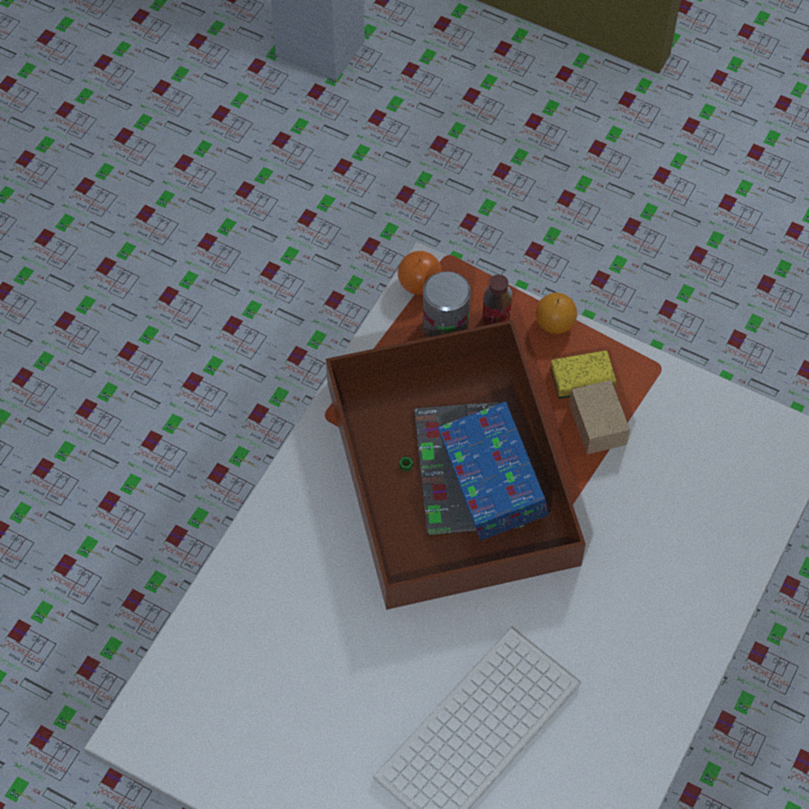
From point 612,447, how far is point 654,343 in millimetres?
1199

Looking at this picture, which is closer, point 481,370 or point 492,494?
point 492,494

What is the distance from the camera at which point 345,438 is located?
281.8 cm

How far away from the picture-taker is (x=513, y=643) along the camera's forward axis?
2.689 metres

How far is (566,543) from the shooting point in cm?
278.5

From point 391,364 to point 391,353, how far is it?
0.034 meters

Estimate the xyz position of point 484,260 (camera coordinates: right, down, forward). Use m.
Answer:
(0.180, -0.320, 4.139)

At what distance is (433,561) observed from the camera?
277.0 cm

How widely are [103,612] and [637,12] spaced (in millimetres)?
1833

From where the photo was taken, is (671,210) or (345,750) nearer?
(345,750)

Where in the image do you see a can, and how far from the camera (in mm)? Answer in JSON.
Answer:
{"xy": [446, 304], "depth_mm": 2872}

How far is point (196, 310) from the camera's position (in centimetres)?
407.3

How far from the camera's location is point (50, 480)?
386.0 cm

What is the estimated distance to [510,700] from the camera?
264.5cm

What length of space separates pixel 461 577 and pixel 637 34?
203.2 cm

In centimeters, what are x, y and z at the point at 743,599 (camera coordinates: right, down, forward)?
(50.1, 28.9, 274.3)

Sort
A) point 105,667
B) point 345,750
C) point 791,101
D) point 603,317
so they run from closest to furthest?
point 345,750 → point 105,667 → point 603,317 → point 791,101

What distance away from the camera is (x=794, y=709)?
11.837ft

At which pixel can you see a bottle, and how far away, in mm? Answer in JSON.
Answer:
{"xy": [497, 301], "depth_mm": 2905}
